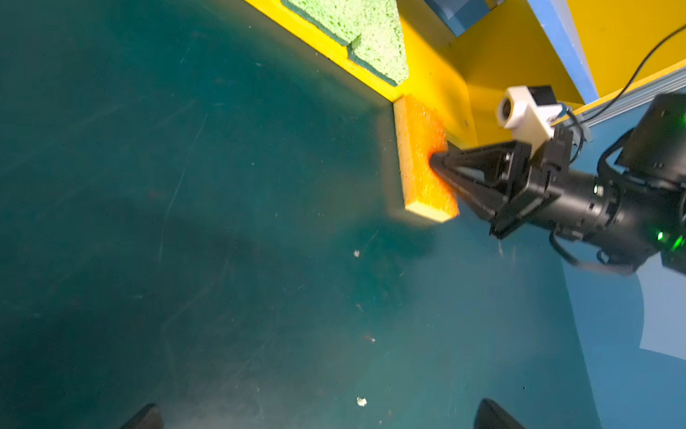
**Give me the depth of point (377, 31). In millimeters, please.**
293

**quick q: point (26, 374) under 70mm from the cam? Yes or no?**
No

**distance point (483, 324) and point (111, 233)
In millimeters, please.**
361

**Depth ordering question: point (505, 385) in front of point (111, 233) relative to the camera? Yes or no?**
No

**For this image, determine the depth of point (483, 324). In millimeters, please.**
355

**distance from camera to point (411, 136) (millimeters)?**
319

**depth of point (261, 164)
In millimeters, please.**
199

